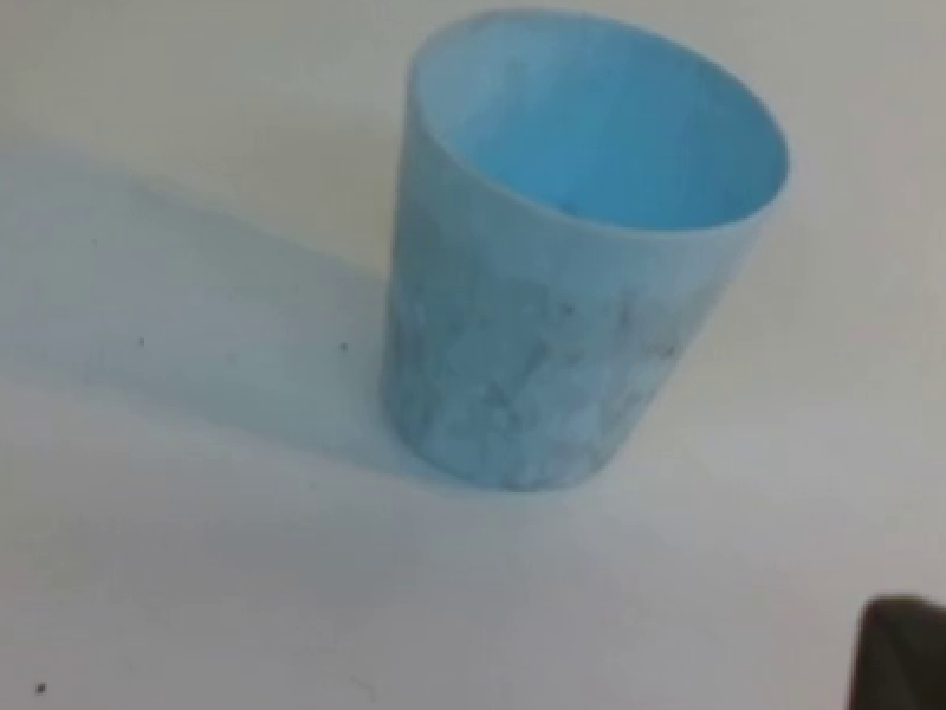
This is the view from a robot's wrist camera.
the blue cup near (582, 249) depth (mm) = 260
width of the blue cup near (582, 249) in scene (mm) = 68
